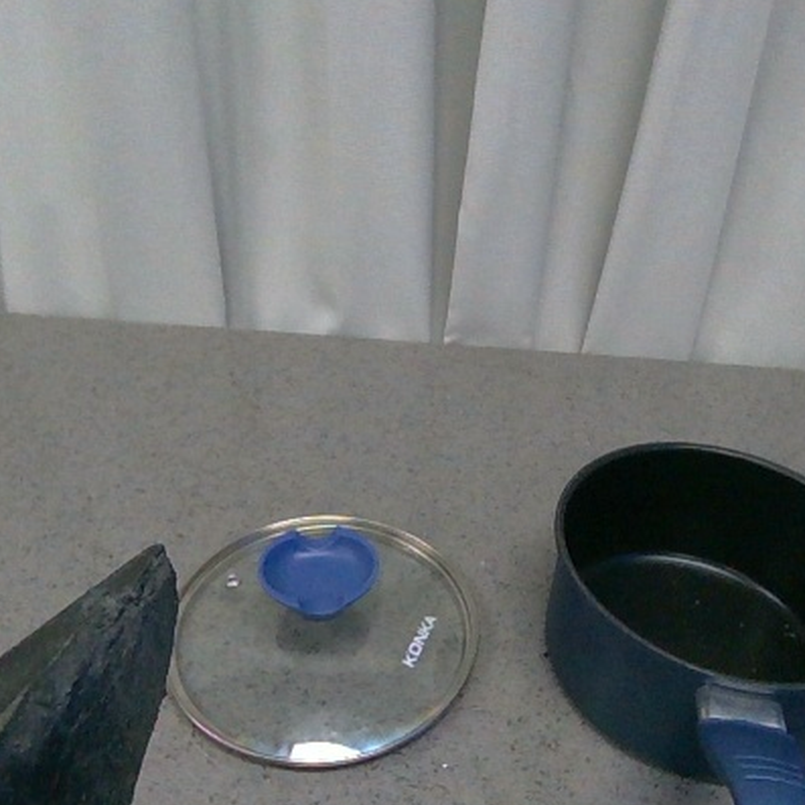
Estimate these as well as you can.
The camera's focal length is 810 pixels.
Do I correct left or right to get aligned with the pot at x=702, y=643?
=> right
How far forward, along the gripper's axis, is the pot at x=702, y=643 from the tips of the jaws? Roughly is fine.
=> 25 centimeters
